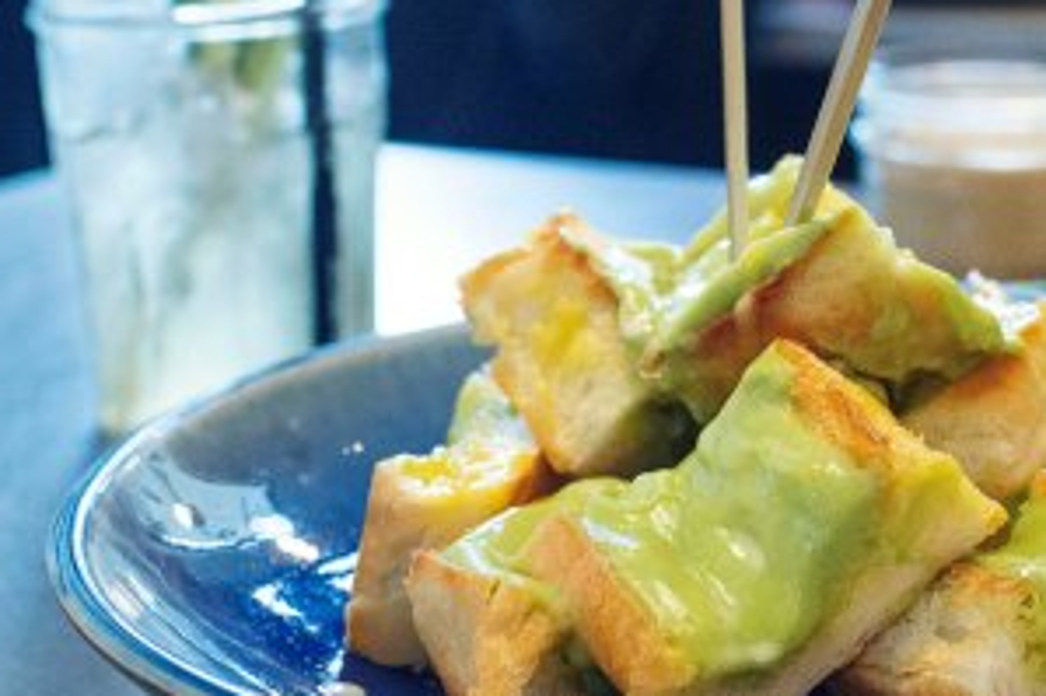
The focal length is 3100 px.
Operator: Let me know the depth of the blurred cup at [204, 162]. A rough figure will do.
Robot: About 773 mm
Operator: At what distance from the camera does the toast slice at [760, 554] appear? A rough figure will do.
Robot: About 520 mm
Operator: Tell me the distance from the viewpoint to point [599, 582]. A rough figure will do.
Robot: About 519 mm
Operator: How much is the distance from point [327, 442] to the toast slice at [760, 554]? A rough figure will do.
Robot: About 159 mm
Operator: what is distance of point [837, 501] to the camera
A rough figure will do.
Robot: About 519 mm
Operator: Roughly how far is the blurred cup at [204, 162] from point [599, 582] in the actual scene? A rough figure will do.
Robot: About 291 mm
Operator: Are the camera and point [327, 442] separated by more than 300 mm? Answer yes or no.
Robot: Yes
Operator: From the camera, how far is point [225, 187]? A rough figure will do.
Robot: About 778 mm
